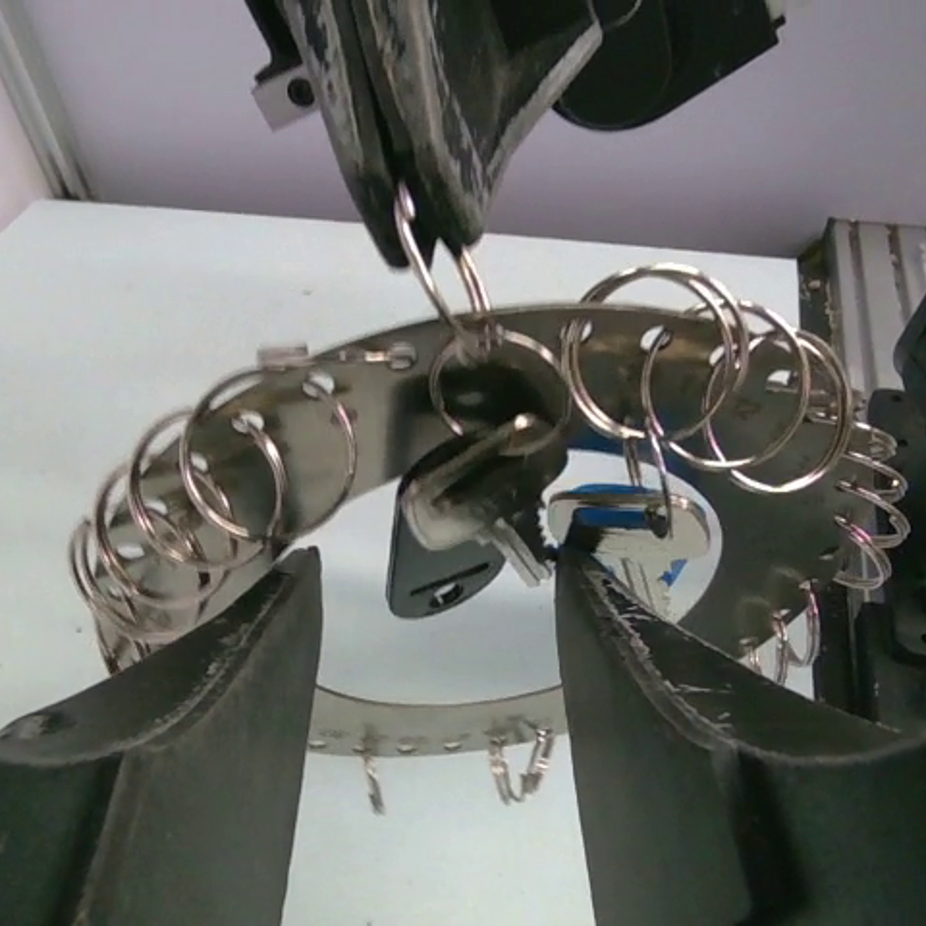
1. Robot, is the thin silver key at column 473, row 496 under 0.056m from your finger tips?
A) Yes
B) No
A) Yes
